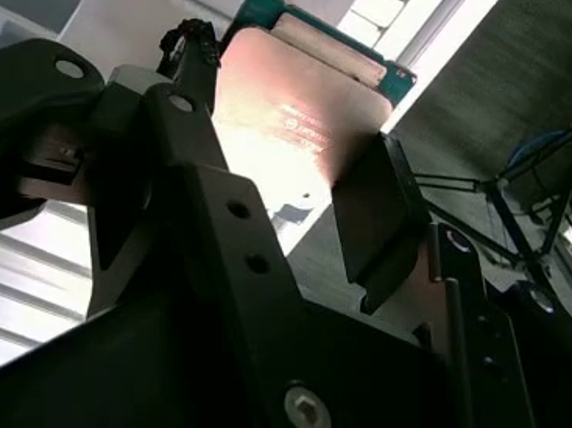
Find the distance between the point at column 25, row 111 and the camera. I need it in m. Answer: 0.092
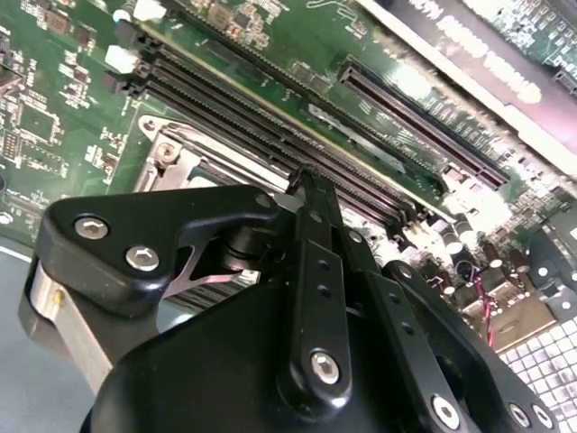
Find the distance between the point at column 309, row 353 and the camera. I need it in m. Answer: 0.065
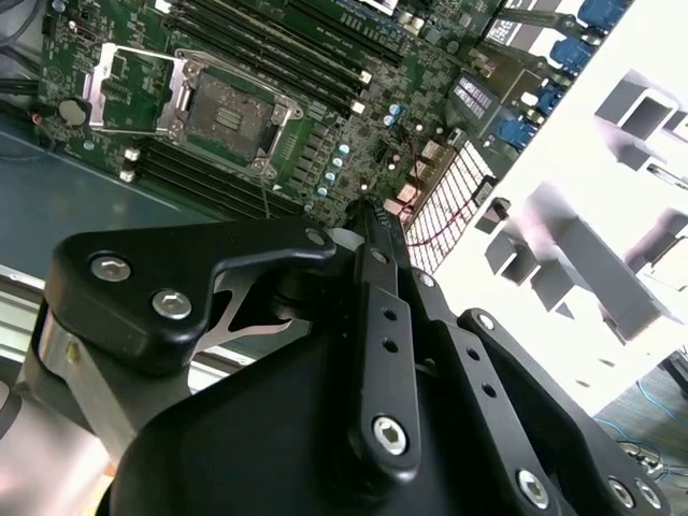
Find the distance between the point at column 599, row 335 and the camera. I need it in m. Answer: 0.464
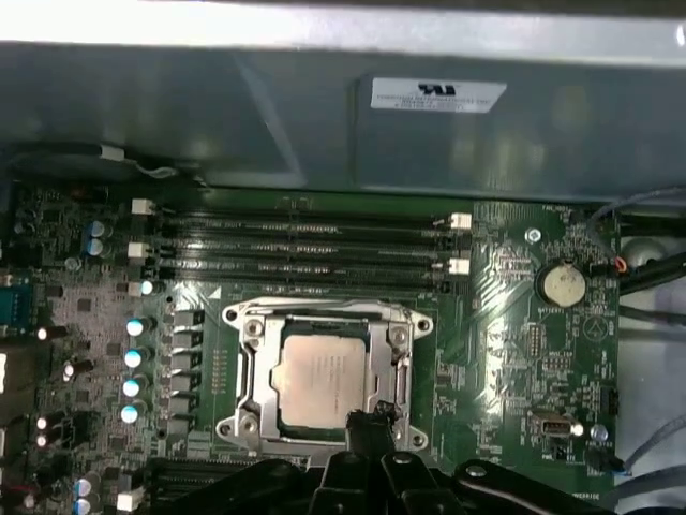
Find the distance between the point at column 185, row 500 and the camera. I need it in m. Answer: 0.094
